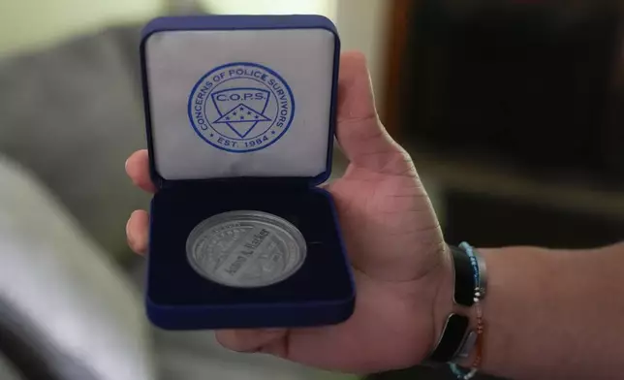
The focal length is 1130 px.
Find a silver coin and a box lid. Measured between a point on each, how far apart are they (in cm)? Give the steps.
Silver coin: at (246, 249), depth ≈ 48.6 cm
Box lid: at (239, 97), depth ≈ 48.7 cm
Gap in the image plane ≈ 6.5 cm
Depth gap = 48.7 − 48.6 = 0.1 cm
Straight-line distance = √(gap in the image plane² + depth gap²) = √(6.5² + 0.1²) = 6.5 cm
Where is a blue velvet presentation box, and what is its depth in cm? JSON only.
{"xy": [242, 164], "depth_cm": 50.3}
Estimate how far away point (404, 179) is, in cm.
52.8
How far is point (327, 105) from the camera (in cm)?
49.7
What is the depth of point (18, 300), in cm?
58.0
